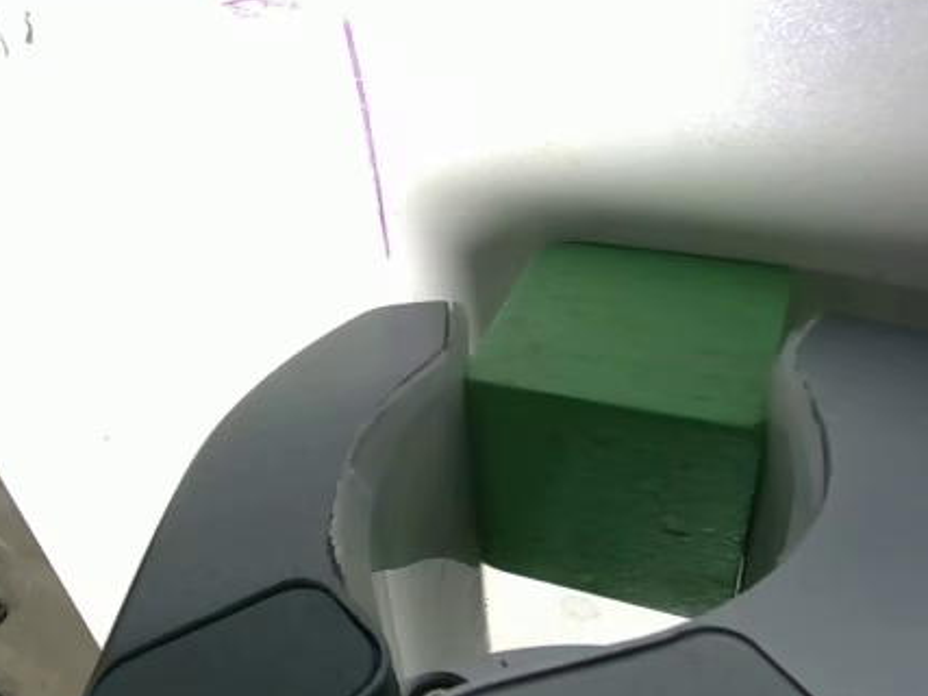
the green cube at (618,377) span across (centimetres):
3.7
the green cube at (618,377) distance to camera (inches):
4.3
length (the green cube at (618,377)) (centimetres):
5.3
